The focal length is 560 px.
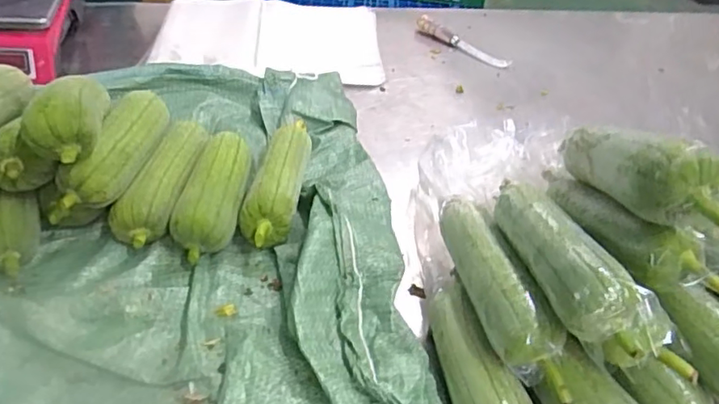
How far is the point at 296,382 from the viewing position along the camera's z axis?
1.681 ft

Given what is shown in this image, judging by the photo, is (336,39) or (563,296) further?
(336,39)

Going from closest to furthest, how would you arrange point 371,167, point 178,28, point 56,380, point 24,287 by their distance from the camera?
point 56,380 < point 24,287 < point 371,167 < point 178,28

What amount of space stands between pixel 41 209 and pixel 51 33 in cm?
31.3

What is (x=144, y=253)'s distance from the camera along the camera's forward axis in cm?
60.8

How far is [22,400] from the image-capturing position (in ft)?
1.561

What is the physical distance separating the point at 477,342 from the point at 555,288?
0.335ft

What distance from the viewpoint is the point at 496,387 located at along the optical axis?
1.523 ft

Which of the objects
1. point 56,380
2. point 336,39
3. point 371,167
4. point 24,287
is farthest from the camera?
point 336,39

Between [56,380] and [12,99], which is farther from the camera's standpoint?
[12,99]

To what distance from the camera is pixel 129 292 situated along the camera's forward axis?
0.563 m

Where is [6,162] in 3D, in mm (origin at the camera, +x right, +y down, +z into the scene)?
(-337, -38, 538)

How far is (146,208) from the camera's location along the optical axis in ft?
1.956

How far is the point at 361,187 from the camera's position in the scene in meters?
0.711

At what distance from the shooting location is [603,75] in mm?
1047

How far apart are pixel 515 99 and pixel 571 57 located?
201 millimetres

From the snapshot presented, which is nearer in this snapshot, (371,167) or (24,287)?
(24,287)

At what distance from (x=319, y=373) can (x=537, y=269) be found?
0.674 ft

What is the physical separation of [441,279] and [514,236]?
94 millimetres

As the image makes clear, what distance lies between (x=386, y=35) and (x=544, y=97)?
1.080 ft

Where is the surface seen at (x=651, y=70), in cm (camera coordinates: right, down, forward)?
(55.5, -25.0, 107.3)

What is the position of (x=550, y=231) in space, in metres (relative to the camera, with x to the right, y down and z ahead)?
(0.163, 0.025, 0.482)

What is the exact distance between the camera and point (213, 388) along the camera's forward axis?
0.491 m
